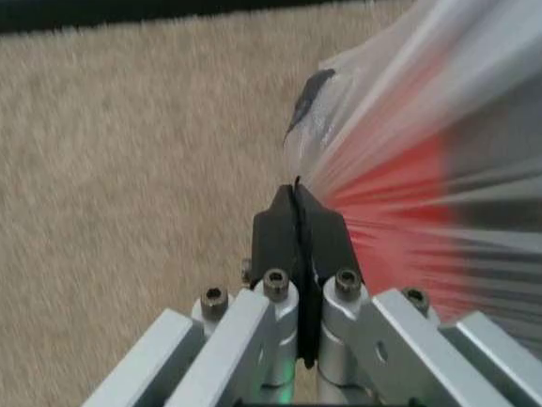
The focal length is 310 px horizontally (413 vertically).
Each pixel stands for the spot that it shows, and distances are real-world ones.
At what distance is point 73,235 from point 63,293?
0.05 m

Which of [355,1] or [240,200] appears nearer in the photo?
[240,200]

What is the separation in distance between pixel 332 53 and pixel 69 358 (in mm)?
444

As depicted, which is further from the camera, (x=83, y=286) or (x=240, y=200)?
(x=240, y=200)

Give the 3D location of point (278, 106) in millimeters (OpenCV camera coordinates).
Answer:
(11, -102, 427)

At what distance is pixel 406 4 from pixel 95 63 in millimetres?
484

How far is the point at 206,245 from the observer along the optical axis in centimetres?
34.9

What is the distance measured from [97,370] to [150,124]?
0.708 feet

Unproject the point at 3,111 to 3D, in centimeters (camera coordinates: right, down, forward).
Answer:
(-30.9, -8.0, 34.3)

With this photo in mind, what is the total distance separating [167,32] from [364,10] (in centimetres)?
31.3

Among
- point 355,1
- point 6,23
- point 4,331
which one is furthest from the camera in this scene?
point 355,1

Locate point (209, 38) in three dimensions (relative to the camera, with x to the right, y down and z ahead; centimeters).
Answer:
(-8.8, -17.6, 42.9)

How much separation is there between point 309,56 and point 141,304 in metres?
0.34

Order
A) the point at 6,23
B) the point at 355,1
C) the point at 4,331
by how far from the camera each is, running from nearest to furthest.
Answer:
the point at 4,331 → the point at 6,23 → the point at 355,1

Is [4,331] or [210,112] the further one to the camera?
[210,112]

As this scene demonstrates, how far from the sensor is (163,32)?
415 millimetres

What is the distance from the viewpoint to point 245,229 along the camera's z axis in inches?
14.39

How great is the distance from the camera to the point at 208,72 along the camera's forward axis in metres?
0.42

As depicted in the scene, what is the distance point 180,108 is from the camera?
1.292 feet

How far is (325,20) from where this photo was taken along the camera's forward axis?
1.575ft

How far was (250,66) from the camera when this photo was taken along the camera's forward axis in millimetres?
434

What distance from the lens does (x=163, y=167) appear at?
36.7 cm

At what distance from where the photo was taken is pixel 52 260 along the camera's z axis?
313mm
